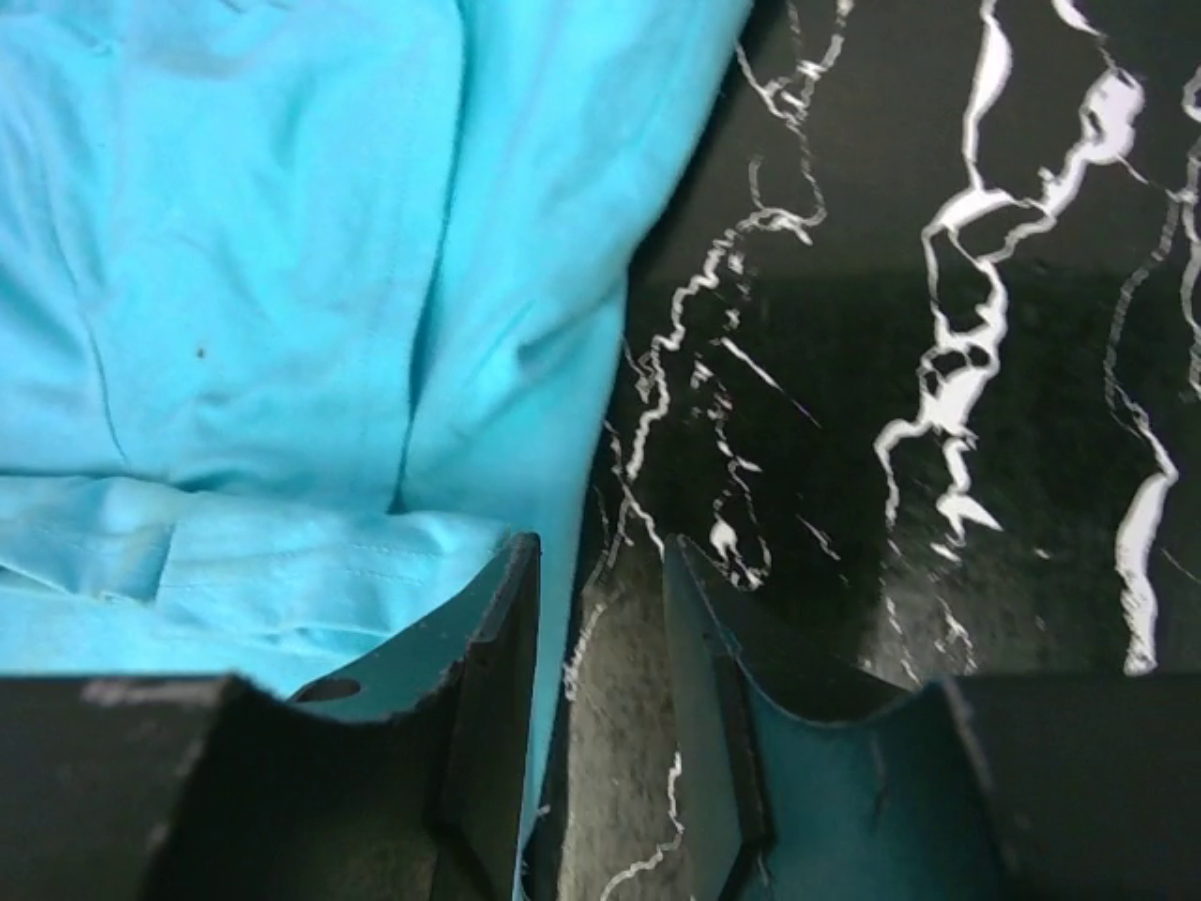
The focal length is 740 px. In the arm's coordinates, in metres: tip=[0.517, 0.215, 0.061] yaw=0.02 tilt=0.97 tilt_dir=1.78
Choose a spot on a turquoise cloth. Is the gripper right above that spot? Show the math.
Turquoise cloth: at (319, 239)
Going straight down, the gripper lands at: (647, 545)
Offset right in the picture ~ -0.089 m
Offset up in the picture ~ 0.087 m
Picture right, in the arm's axes = (cos(yaw), sin(yaw)) = (cos(0.02), sin(0.02)) = (1.000, 0.020)
Picture up, in the arm's axes = (-sin(yaw), cos(yaw)) = (-0.020, 1.000)
Move = offset right * picture right + offset up * picture up = -0.089 * (1.000, 0.020) + 0.087 * (-0.020, 1.000) = (-0.091, 0.085) m
New position = tip + move = (0.517, 0.215) + (-0.091, 0.085) = (0.426, 0.300) m
Length of the move = sqrt((-0.091)**2 + 0.085**2) = 0.125 m
Lined up (within 0.02 m)? 0.125 >= 0.02, so no
